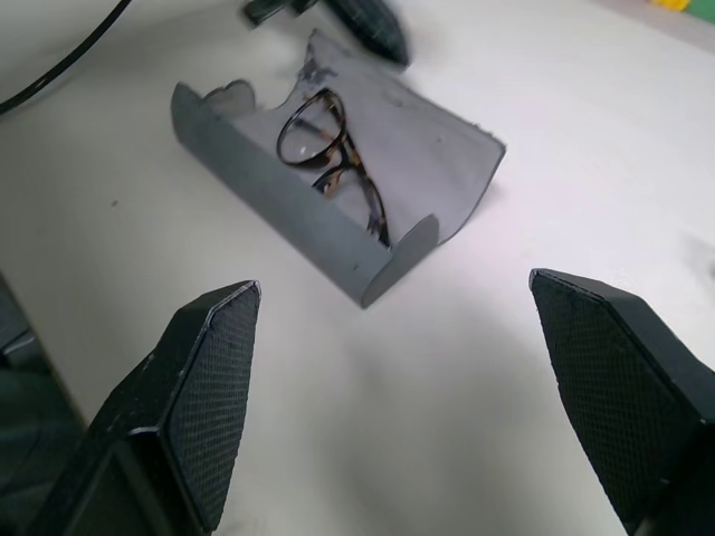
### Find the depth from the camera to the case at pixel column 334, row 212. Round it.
20 cm

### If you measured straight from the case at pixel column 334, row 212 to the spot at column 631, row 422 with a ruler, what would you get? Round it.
15 cm

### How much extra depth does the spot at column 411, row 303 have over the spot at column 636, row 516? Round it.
15 cm

